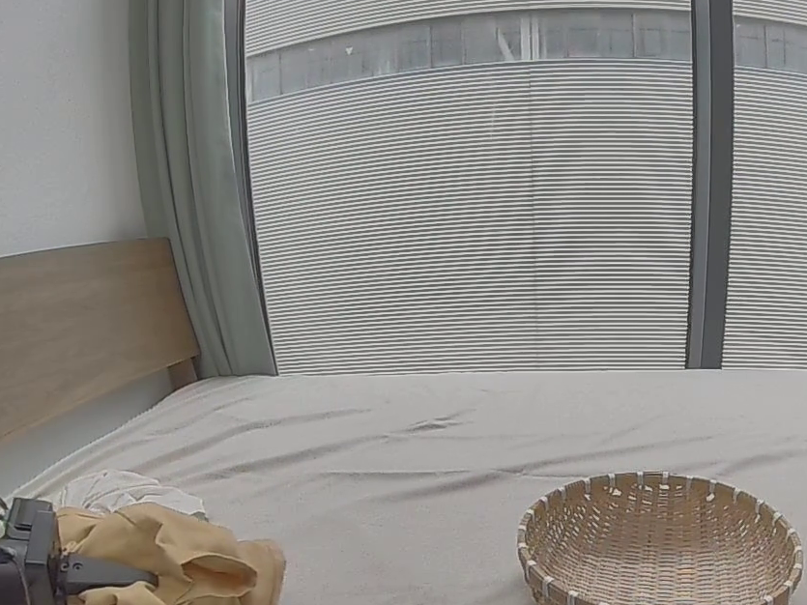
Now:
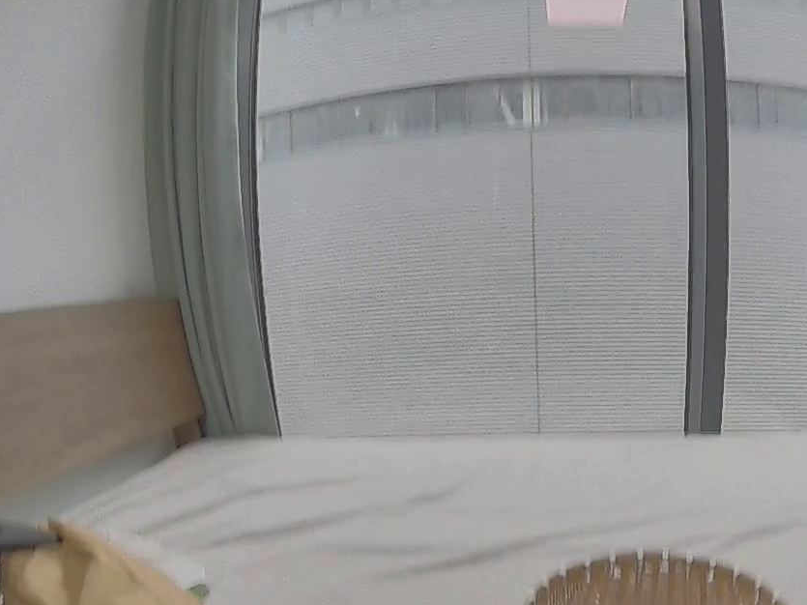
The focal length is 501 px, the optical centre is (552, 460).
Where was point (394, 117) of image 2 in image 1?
[388, 55]
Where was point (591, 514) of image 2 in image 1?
[591, 443]
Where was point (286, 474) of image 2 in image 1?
[283, 408]
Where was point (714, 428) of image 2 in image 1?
[716, 364]
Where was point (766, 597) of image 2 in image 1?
[767, 517]
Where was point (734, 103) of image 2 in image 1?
[740, 42]
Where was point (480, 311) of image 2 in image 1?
[478, 247]
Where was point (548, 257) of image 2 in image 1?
[548, 192]
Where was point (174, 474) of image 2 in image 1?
[170, 415]
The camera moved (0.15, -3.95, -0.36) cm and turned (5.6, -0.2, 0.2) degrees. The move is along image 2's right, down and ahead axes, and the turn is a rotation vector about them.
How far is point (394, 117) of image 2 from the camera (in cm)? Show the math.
Match in image 1: (388, 55)
Lens distortion: too large to triangulate
Depth ≈ 129.8 cm
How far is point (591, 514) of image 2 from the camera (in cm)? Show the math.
Match in image 1: (591, 443)
Lens distortion: small
Without the rotation = (591, 443) rotated by (-5.6, 0.2, -0.2) degrees = (593, 492)
Shift in y = 492 - 514 = -22 px
Pixels from centre = 492 - 460 = 32 px
Depth = (focal length * move down - pixels from centre * move ahead) / shift = (501 * (-3.95) - 32 * (-0.36)) / (-22) = (-1978.95 - (-11.52)) / (-22) = -1967.43 / (-22) = 89.4 cm
